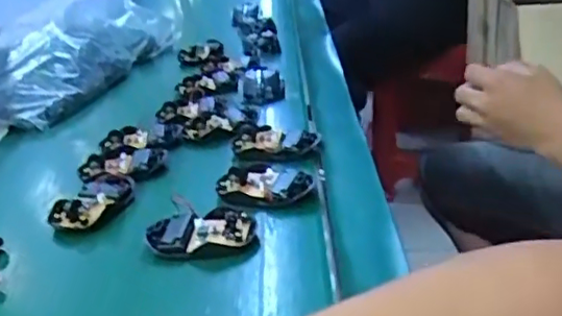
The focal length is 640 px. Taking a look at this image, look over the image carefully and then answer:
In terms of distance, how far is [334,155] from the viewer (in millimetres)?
669

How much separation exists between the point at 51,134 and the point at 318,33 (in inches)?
18.21

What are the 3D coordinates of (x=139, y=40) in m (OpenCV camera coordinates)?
(-0.239, -0.199, 1.071)

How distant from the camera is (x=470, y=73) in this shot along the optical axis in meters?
0.691

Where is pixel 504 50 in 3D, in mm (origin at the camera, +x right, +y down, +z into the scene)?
(350, -169, 1020)

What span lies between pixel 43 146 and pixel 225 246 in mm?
455

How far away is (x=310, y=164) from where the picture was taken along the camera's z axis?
0.641 m

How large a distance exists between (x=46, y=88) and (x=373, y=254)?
0.589 metres

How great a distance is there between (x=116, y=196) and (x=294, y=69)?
42.5cm

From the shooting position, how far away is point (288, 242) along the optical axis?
0.526 metres

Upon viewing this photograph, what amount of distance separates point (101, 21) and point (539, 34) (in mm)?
676

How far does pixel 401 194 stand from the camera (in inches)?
81.64

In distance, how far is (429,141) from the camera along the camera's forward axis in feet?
7.408

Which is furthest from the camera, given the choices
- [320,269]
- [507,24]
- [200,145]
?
[507,24]

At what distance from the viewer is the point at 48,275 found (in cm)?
57.5

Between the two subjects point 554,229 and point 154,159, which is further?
point 554,229

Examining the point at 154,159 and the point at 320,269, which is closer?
the point at 320,269

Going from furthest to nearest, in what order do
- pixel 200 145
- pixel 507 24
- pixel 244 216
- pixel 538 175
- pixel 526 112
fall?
pixel 507 24 → pixel 538 175 → pixel 200 145 → pixel 526 112 → pixel 244 216

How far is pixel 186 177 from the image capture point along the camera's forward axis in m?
0.663

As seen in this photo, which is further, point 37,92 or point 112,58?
point 112,58

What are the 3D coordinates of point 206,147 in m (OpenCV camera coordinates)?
(-0.083, -0.012, 0.716)

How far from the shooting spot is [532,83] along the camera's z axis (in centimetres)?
63.9

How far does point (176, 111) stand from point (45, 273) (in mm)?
302
